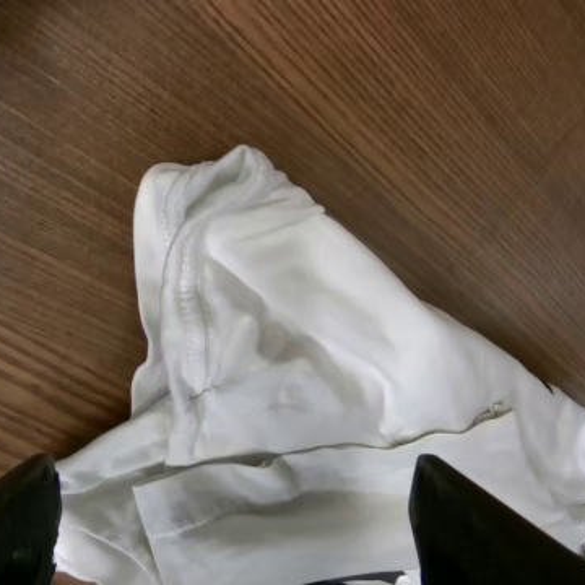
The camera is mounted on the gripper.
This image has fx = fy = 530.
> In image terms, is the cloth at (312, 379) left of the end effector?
no
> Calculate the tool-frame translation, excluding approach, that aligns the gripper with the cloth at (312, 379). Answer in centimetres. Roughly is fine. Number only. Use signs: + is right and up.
3, -5
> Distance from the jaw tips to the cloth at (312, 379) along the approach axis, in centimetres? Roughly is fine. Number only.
10
